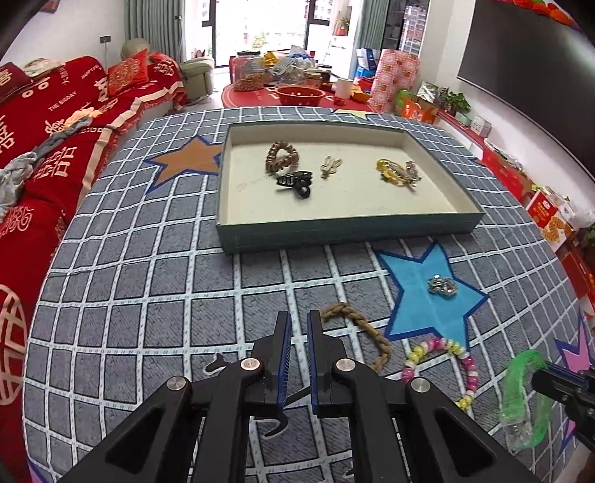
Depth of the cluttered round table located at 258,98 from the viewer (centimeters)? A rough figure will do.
89 cm, roughly.
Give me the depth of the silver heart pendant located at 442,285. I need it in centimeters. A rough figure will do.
Its depth is about 19 cm.
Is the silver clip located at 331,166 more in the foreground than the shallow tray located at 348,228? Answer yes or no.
No
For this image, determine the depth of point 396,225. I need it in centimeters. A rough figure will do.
Roughly 21 cm from the viewpoint.
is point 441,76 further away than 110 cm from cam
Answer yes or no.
Yes
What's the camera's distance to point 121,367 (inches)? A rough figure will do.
About 5 in.
